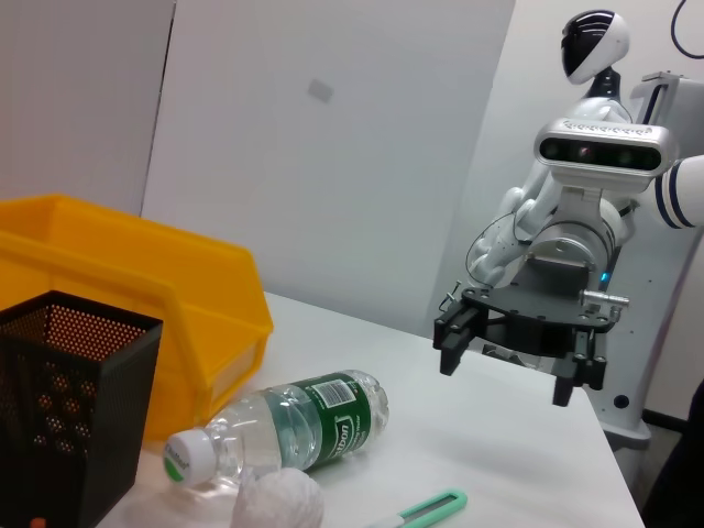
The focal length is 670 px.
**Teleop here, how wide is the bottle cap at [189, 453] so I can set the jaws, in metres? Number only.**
0.032

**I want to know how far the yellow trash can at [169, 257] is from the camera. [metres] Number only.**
0.560

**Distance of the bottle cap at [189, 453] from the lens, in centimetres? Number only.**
39.0

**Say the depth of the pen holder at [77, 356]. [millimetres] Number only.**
324

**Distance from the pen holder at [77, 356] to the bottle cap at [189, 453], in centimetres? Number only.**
10.0

